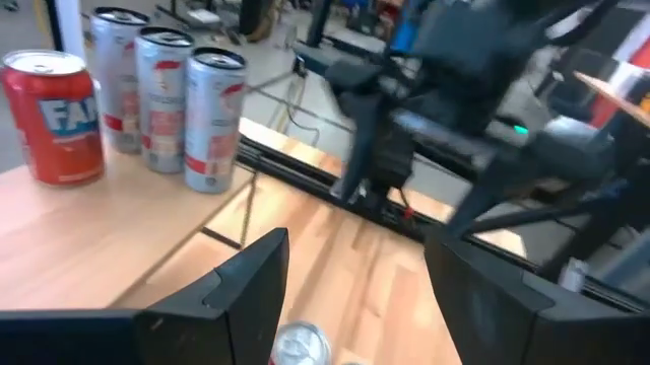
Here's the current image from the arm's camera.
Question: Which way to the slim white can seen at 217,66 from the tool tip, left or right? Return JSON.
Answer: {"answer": "left"}

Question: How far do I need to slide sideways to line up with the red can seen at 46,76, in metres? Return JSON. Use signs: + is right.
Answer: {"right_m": -0.249}

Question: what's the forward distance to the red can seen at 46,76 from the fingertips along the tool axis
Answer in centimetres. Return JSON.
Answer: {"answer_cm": 19.3}

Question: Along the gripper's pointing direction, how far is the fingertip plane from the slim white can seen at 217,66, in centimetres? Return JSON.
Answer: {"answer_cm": 23.2}

